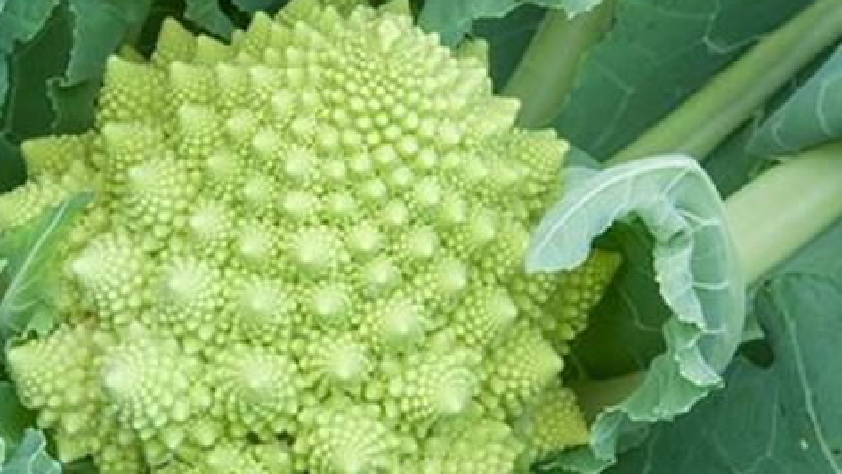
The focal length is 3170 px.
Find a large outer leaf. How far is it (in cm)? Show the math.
Pixel: (677, 277)
Edge pixels: (634, 163), (680, 412)
Size in the image = √((680 − 634)² + (412 − 163)²) = 253 px
Actual size ≈ 6.5 cm
Distance from the camera = focal length × actual size / size in the image = 3170 × 6.5 / 253 = 81.4 cm
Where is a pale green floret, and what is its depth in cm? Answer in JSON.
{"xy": [305, 291], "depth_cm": 84.0}
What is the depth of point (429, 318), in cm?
84.7
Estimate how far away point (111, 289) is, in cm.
84.2
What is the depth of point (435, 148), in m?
0.845
